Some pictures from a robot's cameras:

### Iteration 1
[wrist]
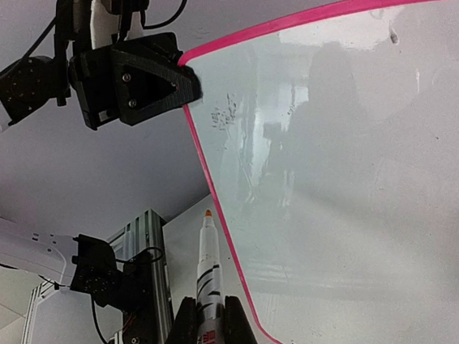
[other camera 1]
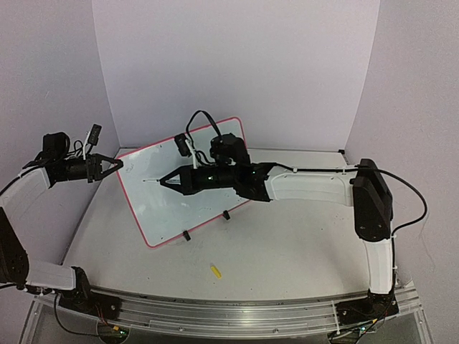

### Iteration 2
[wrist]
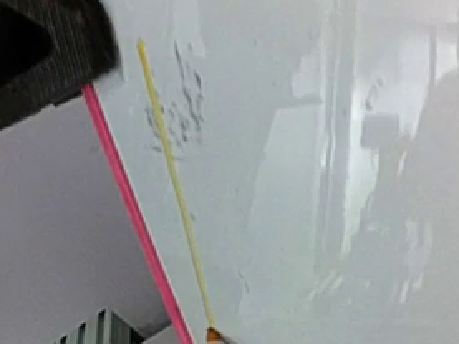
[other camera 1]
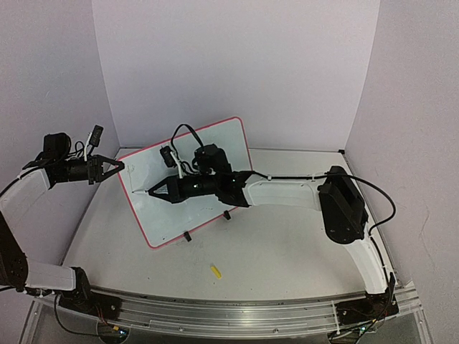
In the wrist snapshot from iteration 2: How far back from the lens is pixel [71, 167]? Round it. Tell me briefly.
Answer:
The picture puts pixel [71, 167] at a depth of 18 inches.
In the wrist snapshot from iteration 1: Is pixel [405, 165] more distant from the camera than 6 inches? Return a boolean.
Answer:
false
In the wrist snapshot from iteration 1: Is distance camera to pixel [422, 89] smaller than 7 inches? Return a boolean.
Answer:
true
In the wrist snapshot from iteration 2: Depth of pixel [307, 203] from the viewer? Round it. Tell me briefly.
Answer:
The camera's distance to pixel [307, 203] comes out to 3 inches.
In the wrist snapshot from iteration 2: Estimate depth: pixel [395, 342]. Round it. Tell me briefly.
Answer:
Pixel [395, 342] is at a depth of 3 inches.
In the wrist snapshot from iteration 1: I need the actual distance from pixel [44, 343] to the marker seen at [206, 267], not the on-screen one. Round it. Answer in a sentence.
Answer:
The segment joining pixel [44, 343] and the marker seen at [206, 267] has a length of 28 inches.
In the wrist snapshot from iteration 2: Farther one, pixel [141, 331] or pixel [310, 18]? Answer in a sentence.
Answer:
Seen from the camera, of pixel [141, 331] and pixel [310, 18] the further one is pixel [141, 331].
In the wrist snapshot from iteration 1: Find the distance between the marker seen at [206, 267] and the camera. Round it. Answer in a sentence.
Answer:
The distance between the lens and the marker seen at [206, 267] is 4 inches.
